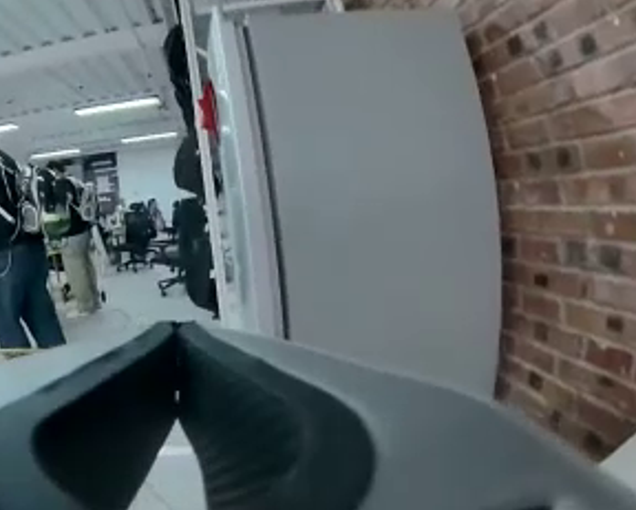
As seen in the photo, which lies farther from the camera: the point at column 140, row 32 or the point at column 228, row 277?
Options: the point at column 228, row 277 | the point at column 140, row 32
the point at column 140, row 32
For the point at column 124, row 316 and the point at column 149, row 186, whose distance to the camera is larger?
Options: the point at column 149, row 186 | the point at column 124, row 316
the point at column 149, row 186
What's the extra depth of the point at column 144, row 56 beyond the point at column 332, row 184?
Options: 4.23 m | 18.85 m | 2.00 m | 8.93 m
2.00 m
